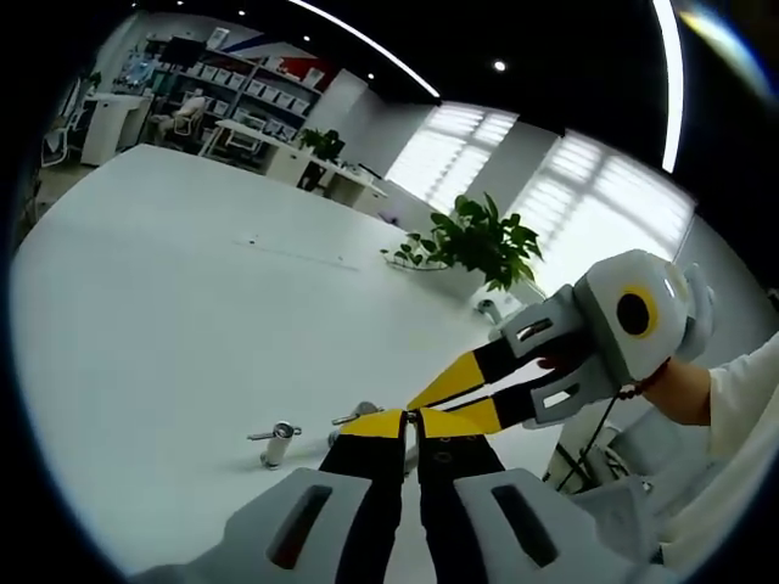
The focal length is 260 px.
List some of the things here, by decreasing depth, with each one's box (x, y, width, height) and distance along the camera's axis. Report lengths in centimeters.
1. white window blind: [387, 103, 129, 110]; 333.0 cm
2. green potted plant: [299, 128, 26, 25]; 265.0 cm
3. white desk: [200, 120, 187, 97]; 227.2 cm
4. green potted plant: [381, 193, 162, 105]; 78.1 cm
5. small metal valve: [327, 401, 56, 47]; 19.1 cm
6. small metal valve: [247, 421, 55, 49]; 13.4 cm

